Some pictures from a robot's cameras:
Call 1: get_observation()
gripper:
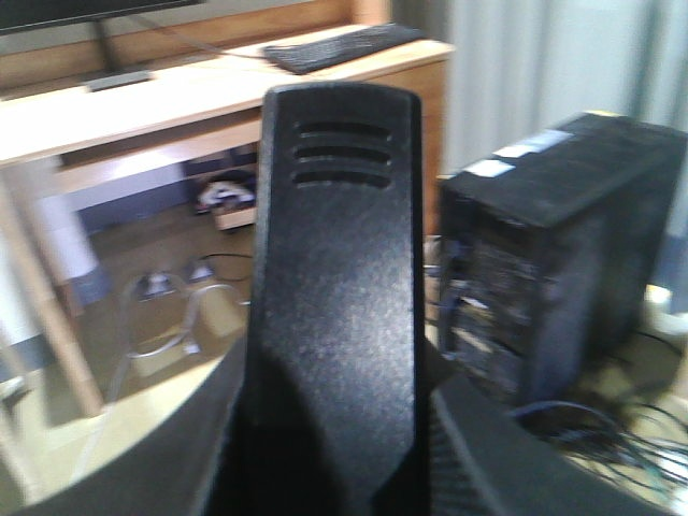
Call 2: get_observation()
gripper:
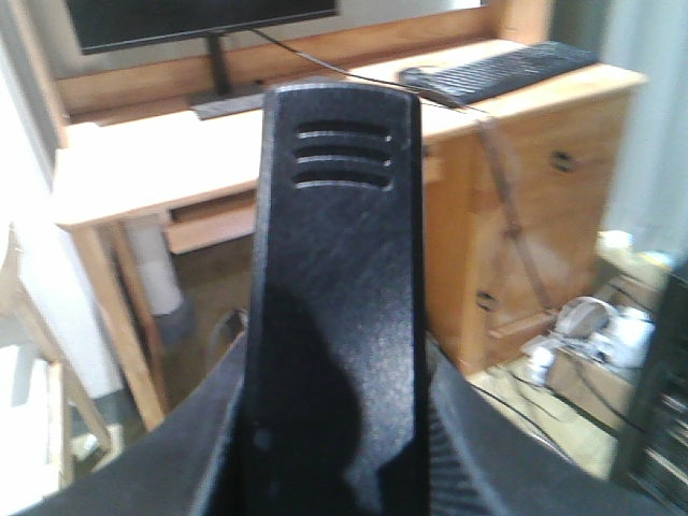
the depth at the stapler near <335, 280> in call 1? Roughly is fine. 10 cm from the camera.
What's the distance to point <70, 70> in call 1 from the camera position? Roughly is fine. 148 cm.
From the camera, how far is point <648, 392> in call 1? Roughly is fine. Somewhere near 133 cm.
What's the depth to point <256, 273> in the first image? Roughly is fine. Looks like 10 cm.
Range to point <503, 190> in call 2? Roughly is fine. It's roughly 116 cm from the lens.
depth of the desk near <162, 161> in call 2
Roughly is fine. Roughly 89 cm.
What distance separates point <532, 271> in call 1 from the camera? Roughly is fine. Close to 103 cm.
